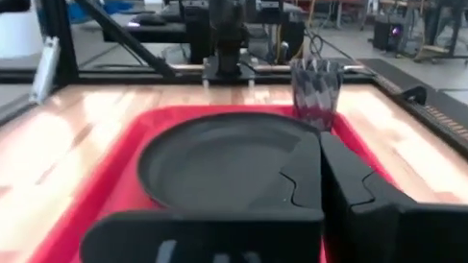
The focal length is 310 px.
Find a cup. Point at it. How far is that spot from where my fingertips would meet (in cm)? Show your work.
Where the fingertips would meet: at (311, 148), depth ≈ 10.9 cm
Cup: at (315, 73), depth ≈ 48.7 cm
Forward = object depth − fingertip depth = 48.7 − 10.9 = 37.8 cm
Right of the fingertips ≈ 4.3 cm
Down from the fingertips ≈ -5.4 cm
Total distance = √(forward² + right² + down²) = √(37.8² + 4.3² + (-5.4)²) = 38.4 cm
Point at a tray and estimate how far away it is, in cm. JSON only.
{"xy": [110, 193], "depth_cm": 35.8}
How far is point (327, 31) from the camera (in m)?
5.19
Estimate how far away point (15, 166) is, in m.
0.40
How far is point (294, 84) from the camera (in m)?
0.52
